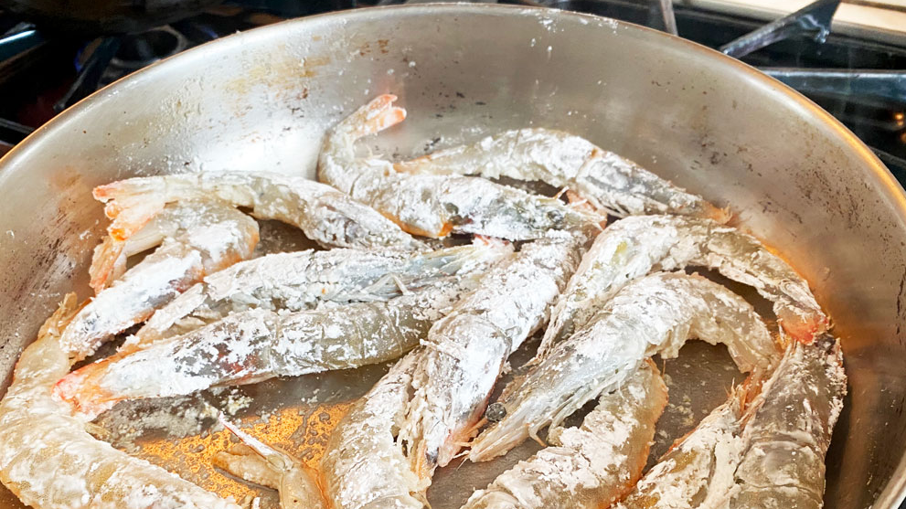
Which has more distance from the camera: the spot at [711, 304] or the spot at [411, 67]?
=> The spot at [411, 67].
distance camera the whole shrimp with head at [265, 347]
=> 285 mm.
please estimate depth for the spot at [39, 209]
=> 305 mm.
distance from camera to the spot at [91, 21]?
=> 321 mm.
